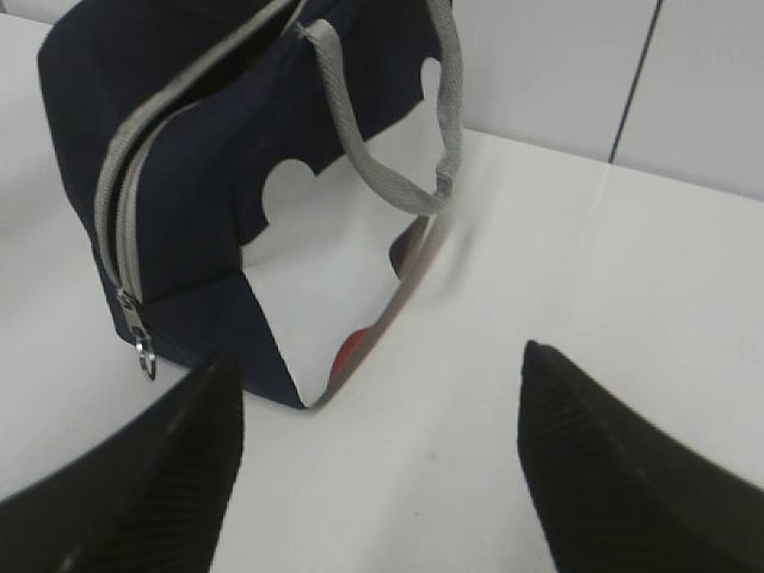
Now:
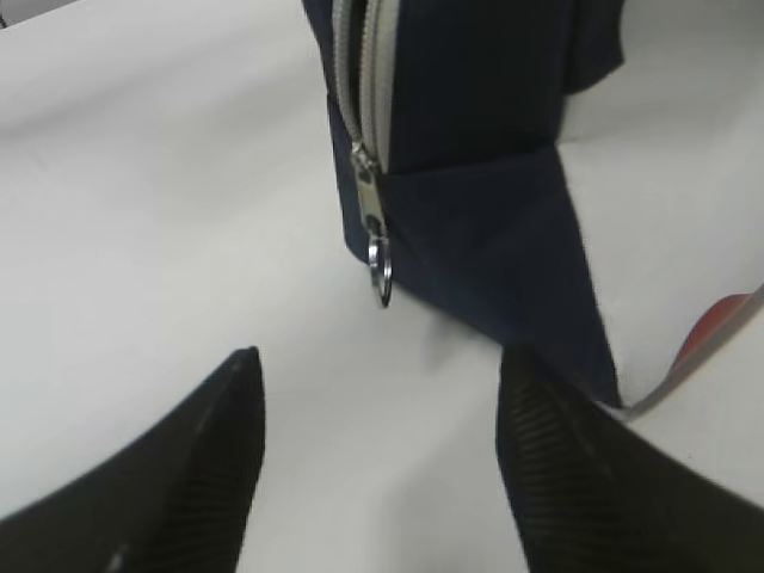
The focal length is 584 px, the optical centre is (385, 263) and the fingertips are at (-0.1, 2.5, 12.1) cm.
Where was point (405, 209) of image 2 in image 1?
[157, 319]
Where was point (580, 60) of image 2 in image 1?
[242, 225]
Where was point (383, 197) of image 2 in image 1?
[142, 315]
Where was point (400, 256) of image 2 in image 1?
[159, 343]
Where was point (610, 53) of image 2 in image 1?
[260, 221]
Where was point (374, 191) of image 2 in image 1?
[135, 313]
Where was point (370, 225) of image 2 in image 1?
[135, 331]
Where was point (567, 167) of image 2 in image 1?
[250, 280]
